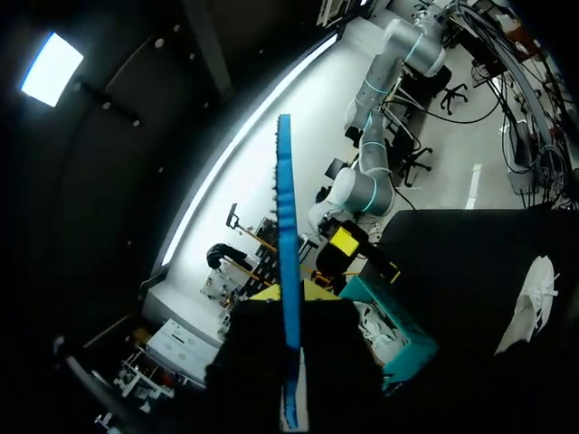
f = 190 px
Prompt: Does the camera see the point at (x=247, y=80) at a greater distance than the point at (x=412, y=156)? True or false?
Response: True.

Prompt: what is distance between the point at (x=247, y=283) and the point at (x=412, y=156)
Response: 3.05 metres or so.

Prompt: Where along the depth axis is the point at (x=190, y=291), counting from the camera?
Response: The depth is 3.12 metres.

